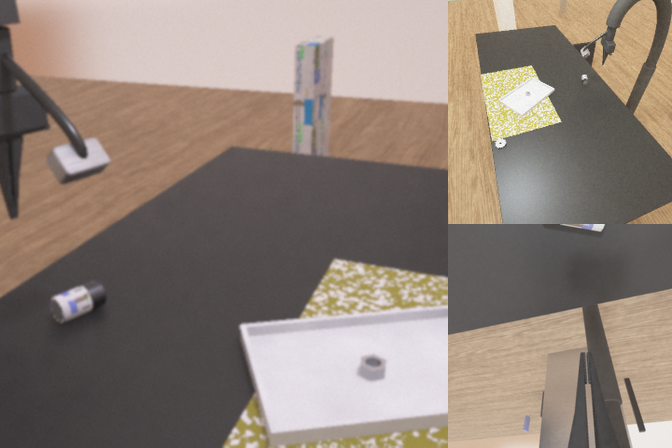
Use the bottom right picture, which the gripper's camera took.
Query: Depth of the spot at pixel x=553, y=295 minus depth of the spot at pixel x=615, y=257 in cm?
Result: 4.2 cm
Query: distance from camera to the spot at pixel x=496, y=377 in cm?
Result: 179.1 cm
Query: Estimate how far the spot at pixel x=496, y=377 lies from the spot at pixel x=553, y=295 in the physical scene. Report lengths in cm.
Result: 180.0 cm
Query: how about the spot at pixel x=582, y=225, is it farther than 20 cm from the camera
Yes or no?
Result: No
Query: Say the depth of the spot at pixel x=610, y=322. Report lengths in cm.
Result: 114.4 cm
